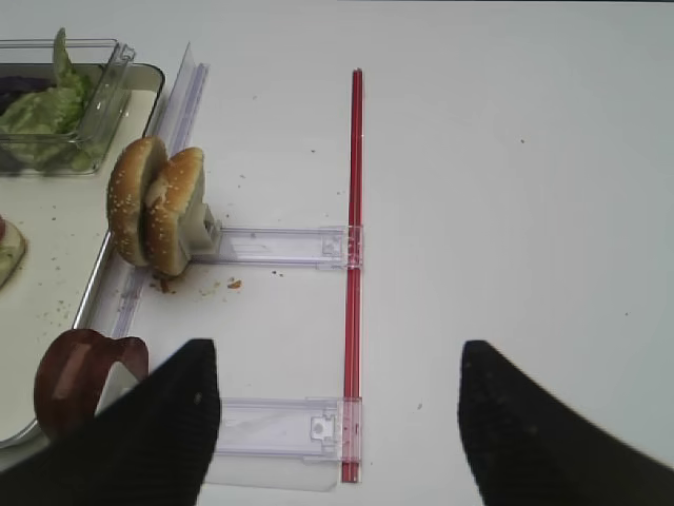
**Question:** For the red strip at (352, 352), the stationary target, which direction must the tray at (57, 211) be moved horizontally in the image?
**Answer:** Right.

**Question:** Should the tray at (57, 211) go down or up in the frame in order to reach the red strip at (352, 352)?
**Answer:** Down.

